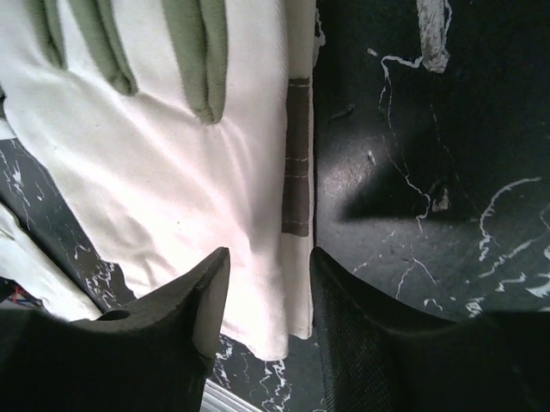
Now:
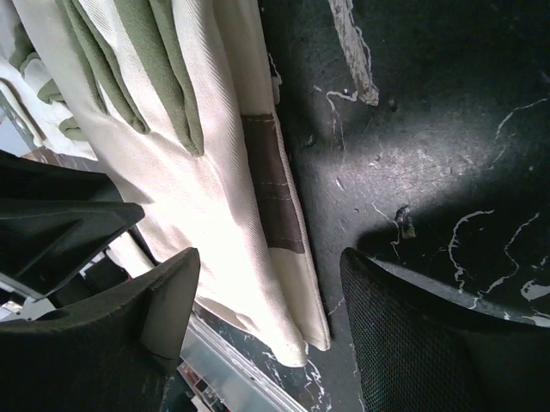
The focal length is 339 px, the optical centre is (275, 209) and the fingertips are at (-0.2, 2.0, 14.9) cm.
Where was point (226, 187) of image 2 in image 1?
[250, 161]
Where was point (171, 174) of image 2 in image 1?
[154, 149]
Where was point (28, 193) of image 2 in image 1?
out of view
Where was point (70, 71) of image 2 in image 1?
[5, 3]
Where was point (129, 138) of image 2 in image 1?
[95, 103]
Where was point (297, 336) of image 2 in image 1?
[286, 327]
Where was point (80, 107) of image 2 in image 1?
[11, 57]
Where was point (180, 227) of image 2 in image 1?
[140, 219]
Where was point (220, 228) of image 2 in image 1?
[213, 214]
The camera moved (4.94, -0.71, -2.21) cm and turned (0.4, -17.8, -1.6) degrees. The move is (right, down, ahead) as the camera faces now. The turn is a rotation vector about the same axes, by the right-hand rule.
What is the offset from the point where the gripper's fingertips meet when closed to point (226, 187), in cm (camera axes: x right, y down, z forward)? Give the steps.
Same point in image 1: (250, 161)
Lens distortion: small
Corrected for the turn = (250, 161) rotated by (-0.4, 17.8, 1.6) degrees = (358, 163)
Disparity in x = 358 - 226 = 132 px
Pixels from centre = 358 - 275 = 83 px
Depth = (focal length * move right - pixels from centre * move ahead) / disparity = (339 * 4.94 - 83 * (-2.21)) / 132 = (1674.66 - (-183.43)) / 132 = 1858.09 / 132 = 14.1 cm
Right of the camera = (x - centre x) * depth / focal length = (226 - 275) * 14.1 / 339 = -2.0 cm
Down from the camera = (y - centre y) * depth / focal length = (187 - 209) * 14.1 / 339 = -0.9 cm
From the fingertips = (right, down, depth) - fingertips = (-2.0, -0.9, 14.1) - (-0.2, 2.0, 14.9) = (-1.8, -2.9, -0.8) cm
Would the fingertips close on that exact spot? no
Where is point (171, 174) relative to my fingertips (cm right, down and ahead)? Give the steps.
Same point in image 1: (154, 149)
Lens distortion: small
Corrected for the turn = (154, 149) rotated by (-0.4, 17.8, 1.6) degrees = (266, 153)
Disparity in x = 266 - 171 = 95 px
Pixels from centre = 266 - 275 = -9 px
Depth = (focal length * move right - pixels from centre * move ahead) / disparity = (339 * 4.94 - (-9) * (-2.21)) / 95 = (1674.66 - 19.89) / 95 = 1654.77 / 95 = 17.4 cm
Right of the camera = (x - centre x) * depth / focal length = (171 - 275) * 17.4 / 339 = -5.3 cm
Down from the camera = (y - centre y) * depth / focal length = (174 - 209) * 17.4 / 339 = -1.8 cm
From the fingertips = (right, down, depth) - fingertips = (-5.3, -1.8, 17.4) - (-0.2, 2.0, 14.9) = (-5.1, -3.8, 2.5) cm
Would the fingertips close on that exact spot? no
